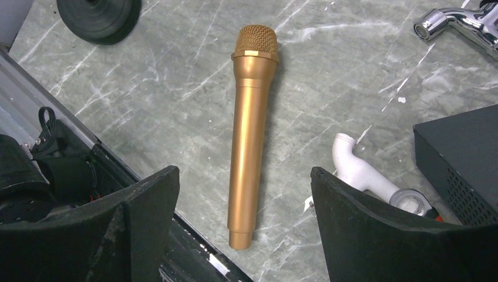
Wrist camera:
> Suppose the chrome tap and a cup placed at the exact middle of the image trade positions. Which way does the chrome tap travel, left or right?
left
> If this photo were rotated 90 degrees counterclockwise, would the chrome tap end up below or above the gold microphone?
above
